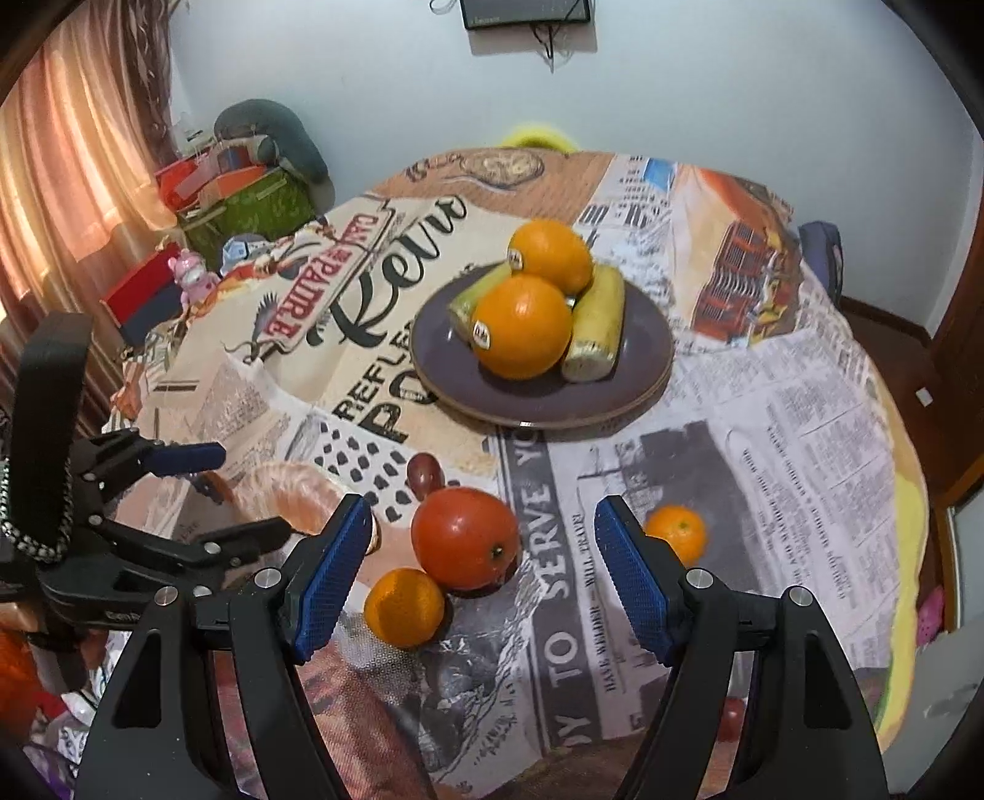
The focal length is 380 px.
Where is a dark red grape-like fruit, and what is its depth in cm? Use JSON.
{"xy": [425, 473], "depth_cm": 20.4}
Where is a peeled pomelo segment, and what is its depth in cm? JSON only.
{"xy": [296, 498], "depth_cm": 19.4}
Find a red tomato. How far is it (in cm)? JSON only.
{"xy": [464, 540], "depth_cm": 15.0}
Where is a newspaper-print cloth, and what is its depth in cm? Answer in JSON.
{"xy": [798, 430], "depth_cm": 19.8}
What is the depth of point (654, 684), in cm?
12.9
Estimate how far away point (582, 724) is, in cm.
12.1
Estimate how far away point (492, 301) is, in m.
0.23
